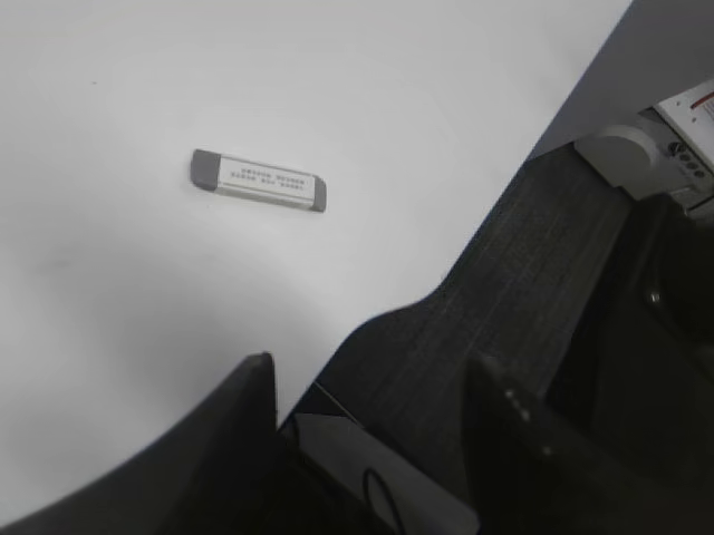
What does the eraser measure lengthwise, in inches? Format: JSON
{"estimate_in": 2.5}
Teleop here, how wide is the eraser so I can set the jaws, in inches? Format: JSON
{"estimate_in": 0.7}
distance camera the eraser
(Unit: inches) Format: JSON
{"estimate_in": 9.6}
